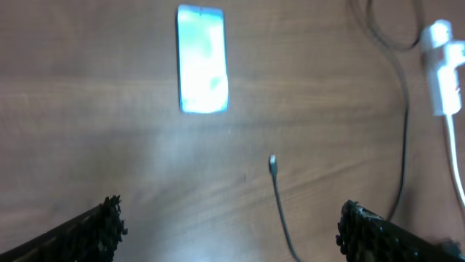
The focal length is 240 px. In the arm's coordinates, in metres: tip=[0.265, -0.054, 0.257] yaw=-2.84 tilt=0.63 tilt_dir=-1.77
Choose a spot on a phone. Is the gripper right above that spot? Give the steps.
Phone: at (204, 89)
Going straight down, the gripper lands at: (171, 168)
Offset right in the picture ≈ 0.044 m
Offset up in the picture ≈ 0.118 m
Picture right, in the arm's axes = (cos(yaw), sin(yaw)) = (cos(-2.84), sin(-2.84)) = (-0.955, -0.297)
Picture up, in the arm's axes = (-sin(yaw), cos(yaw)) = (0.297, -0.955)
Move = offset right * picture right + offset up * picture up = 0.044 * (-0.955, -0.297) + 0.118 * (0.297, -0.955) = (-0.007, -0.126) m
New position = tip + move = (0.265, -0.054) + (-0.007, -0.126) = (0.258, -0.180) m
Length of the move = sqrt((-0.007)^2 + (-0.126)^2) = 0.126 m
Lined up (within 0.02 m)? 0.126 >= 0.02, so no
